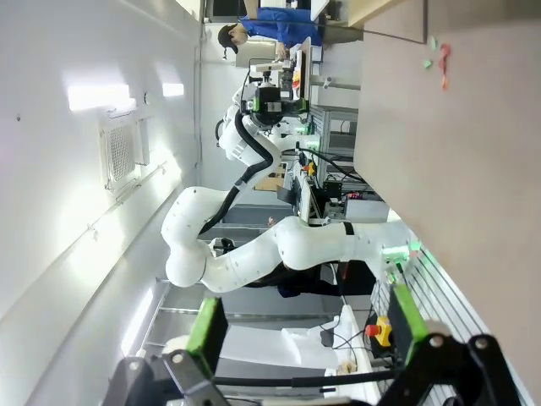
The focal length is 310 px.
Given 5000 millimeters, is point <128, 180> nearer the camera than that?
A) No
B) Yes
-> B)
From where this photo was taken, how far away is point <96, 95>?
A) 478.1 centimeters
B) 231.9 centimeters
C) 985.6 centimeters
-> B)
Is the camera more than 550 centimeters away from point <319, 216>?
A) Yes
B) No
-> B)
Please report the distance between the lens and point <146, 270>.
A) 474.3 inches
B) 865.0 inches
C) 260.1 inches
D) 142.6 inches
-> D)
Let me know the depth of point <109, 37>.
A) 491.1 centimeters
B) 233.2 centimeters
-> B)
